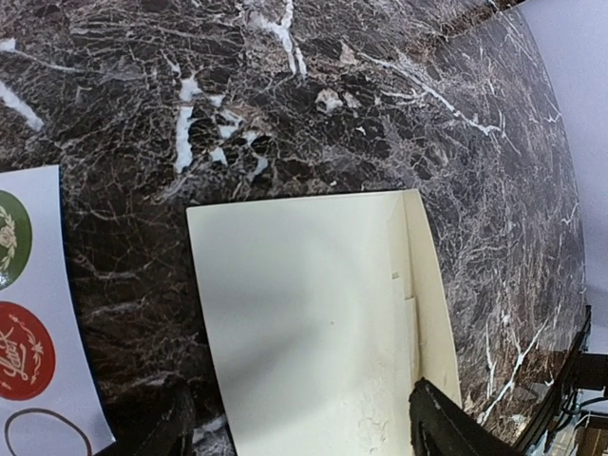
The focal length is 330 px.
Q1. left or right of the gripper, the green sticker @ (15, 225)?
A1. Left.

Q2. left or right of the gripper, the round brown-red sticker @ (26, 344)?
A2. Left.

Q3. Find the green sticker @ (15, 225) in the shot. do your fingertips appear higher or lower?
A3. Lower.

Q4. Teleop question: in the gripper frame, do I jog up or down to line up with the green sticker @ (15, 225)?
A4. Up.

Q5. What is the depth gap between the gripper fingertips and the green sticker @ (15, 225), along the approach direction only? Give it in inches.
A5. About 0.3 in.

